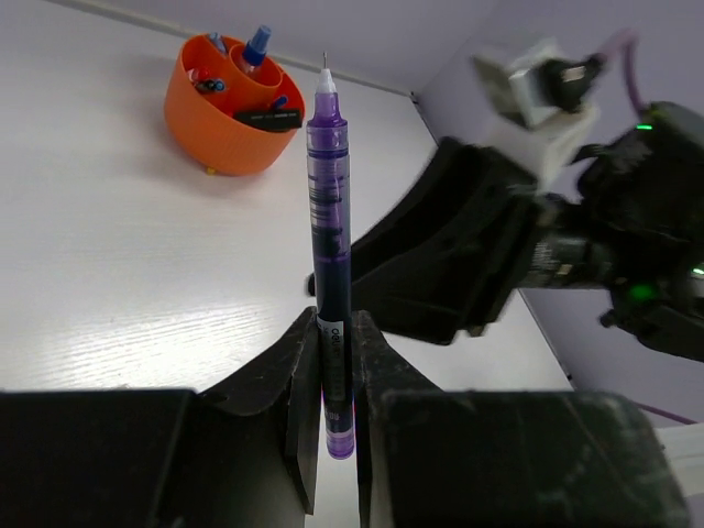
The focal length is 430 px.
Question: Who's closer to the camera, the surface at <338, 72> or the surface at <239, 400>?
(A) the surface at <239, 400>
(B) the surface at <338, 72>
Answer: A

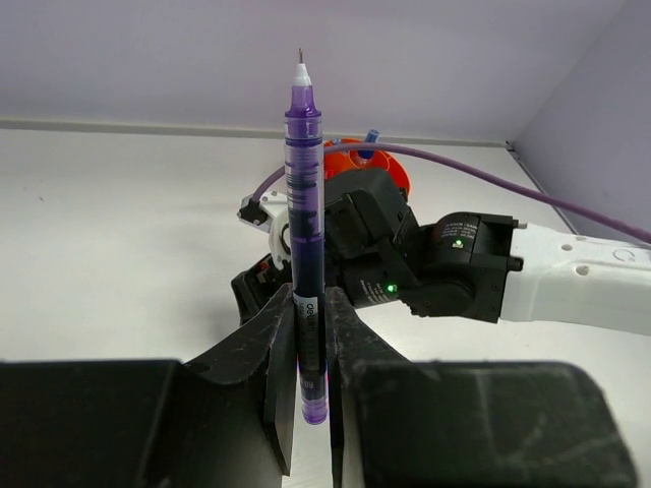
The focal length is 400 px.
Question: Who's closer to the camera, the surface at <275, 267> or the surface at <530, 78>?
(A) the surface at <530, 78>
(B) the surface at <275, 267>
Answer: B

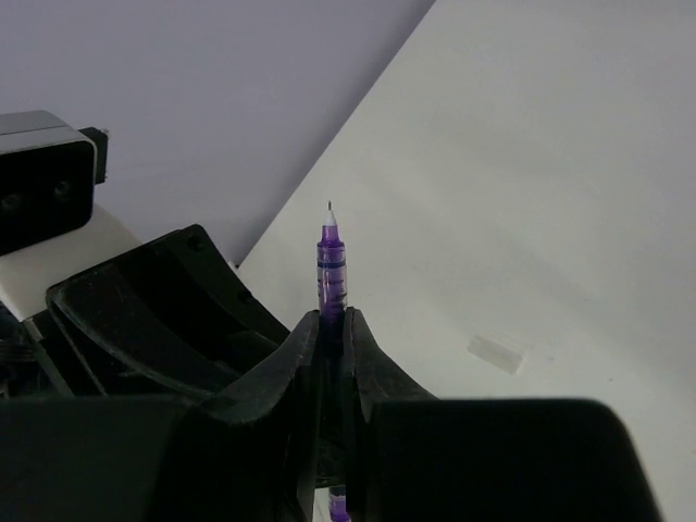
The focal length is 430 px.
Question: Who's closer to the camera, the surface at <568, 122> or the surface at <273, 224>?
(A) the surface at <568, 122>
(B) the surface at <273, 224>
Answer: A

